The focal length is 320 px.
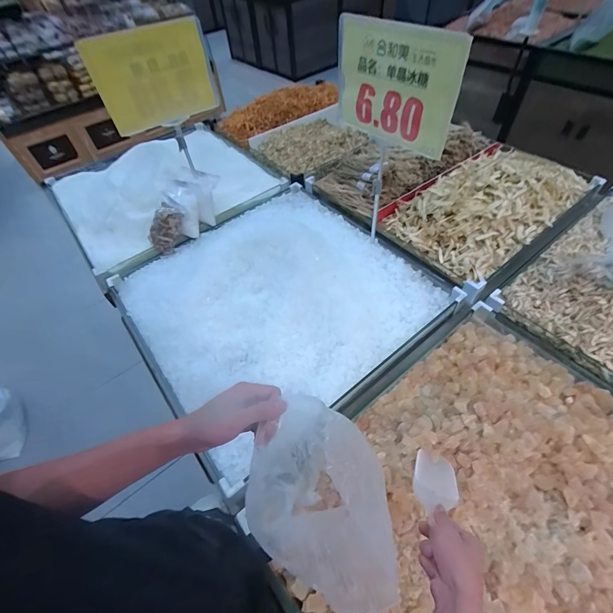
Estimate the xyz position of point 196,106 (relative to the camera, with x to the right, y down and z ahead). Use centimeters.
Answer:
(-34.8, -63.2, 101.6)

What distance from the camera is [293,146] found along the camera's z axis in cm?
139.7

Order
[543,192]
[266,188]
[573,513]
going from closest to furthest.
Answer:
[573,513], [543,192], [266,188]

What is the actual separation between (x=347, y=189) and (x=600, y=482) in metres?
1.037

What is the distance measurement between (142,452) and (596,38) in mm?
2710

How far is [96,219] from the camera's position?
1.217m

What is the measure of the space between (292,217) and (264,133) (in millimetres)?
702

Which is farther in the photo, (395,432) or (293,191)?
(293,191)

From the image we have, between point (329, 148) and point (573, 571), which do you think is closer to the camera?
point (573, 571)

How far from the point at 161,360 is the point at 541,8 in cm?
254.2

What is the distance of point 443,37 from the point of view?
0.554m

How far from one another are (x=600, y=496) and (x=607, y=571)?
0.358 ft

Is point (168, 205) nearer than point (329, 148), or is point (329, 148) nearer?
point (168, 205)

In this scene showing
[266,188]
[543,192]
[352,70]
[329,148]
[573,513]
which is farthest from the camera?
[329,148]

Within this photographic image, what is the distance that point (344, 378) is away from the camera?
75.7 centimetres

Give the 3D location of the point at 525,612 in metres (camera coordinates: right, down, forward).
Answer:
(0.347, 0.484, 0.509)

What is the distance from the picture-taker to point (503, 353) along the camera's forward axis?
78.5 centimetres

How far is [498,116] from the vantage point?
2.153 meters

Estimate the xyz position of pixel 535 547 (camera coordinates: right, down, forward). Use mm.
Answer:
(377, 398, 530)

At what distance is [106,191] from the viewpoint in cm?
126.4

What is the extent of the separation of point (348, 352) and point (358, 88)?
24.39 inches

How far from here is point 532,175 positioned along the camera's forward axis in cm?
101.4

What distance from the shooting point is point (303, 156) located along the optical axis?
4.479 feet
